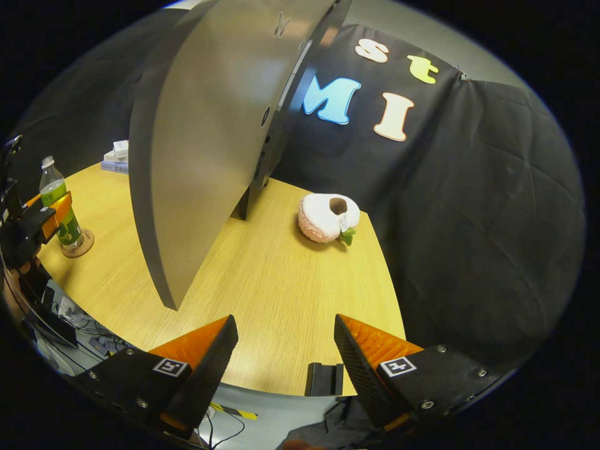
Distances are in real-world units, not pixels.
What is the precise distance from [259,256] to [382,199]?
0.66 metres

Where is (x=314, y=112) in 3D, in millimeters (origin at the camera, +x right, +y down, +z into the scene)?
(63, -498, 664)

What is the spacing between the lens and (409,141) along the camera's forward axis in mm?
713

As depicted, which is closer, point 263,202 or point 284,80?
point 284,80

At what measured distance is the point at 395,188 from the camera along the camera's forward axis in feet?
2.63

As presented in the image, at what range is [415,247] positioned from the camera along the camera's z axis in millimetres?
699

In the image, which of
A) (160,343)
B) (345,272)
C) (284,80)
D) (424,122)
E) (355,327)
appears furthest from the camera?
(424,122)

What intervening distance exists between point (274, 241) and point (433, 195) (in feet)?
2.17

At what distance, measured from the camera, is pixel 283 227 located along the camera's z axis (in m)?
0.48

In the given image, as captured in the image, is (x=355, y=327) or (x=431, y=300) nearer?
(x=355, y=327)

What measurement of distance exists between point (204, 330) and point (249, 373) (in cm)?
15.8

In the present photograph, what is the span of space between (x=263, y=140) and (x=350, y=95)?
0.59 meters

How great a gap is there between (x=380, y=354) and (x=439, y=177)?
83.2cm

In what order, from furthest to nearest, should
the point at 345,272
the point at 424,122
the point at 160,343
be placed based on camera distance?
the point at 424,122, the point at 345,272, the point at 160,343

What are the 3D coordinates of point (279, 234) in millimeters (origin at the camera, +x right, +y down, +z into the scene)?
(-47, 25, 449)

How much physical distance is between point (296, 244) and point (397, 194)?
0.62m

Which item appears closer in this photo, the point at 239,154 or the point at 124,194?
the point at 239,154

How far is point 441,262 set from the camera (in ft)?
1.88

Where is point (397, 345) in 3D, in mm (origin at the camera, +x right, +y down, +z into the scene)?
(58, 77, 84)

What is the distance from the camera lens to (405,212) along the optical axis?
774 mm

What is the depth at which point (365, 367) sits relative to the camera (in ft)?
0.23

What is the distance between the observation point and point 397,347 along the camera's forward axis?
83 mm

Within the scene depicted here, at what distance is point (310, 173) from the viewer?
30.26 inches
